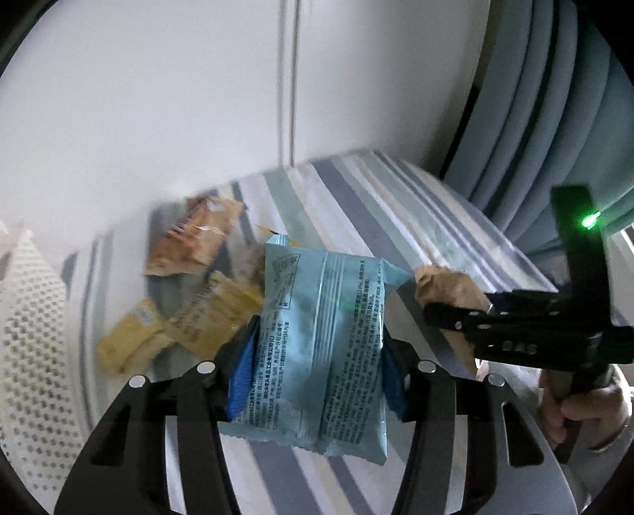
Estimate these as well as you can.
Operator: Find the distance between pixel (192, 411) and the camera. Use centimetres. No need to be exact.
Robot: Estimated at 5 centimetres.
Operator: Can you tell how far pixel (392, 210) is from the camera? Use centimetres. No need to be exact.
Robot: It's roughly 28 centimetres from the lens.
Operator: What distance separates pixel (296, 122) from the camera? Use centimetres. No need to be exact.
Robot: Somewhere near 27 centimetres.
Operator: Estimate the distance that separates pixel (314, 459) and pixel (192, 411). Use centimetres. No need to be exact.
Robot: It comes to 12 centimetres.
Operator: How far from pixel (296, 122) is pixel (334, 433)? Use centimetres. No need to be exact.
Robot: Around 31 centimetres.
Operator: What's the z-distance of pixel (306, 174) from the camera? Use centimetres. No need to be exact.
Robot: Estimated at 31 centimetres.
